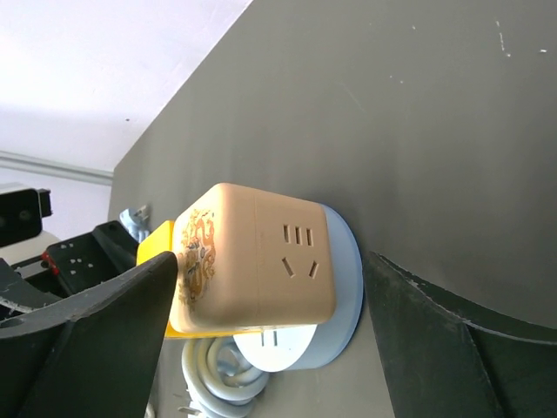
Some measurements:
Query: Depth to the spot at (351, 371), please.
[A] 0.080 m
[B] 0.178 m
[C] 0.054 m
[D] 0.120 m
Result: B
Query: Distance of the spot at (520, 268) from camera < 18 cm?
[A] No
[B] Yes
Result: B
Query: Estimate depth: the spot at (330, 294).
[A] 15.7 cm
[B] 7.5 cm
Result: A
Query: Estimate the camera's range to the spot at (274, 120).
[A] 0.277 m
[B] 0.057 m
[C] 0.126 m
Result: A
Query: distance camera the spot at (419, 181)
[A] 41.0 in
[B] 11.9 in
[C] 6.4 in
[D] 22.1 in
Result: C
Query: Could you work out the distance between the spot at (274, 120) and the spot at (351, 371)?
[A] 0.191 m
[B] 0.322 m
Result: A
